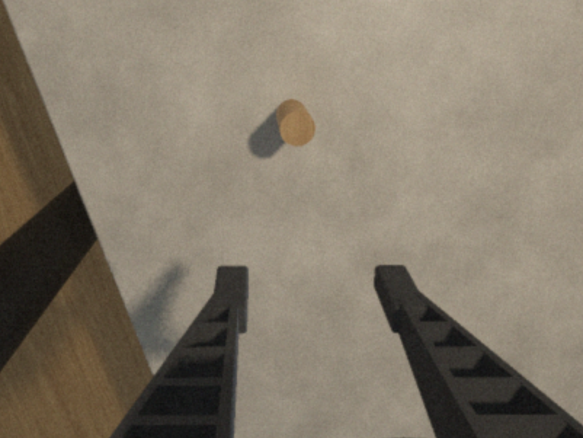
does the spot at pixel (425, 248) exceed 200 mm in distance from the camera yes
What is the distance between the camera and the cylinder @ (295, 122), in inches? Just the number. 13.4
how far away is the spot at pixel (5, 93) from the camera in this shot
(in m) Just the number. 0.970
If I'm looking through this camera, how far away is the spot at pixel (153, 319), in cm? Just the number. 45.3
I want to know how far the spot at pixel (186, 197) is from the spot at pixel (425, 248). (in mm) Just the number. 203
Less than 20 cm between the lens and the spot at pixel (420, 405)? no
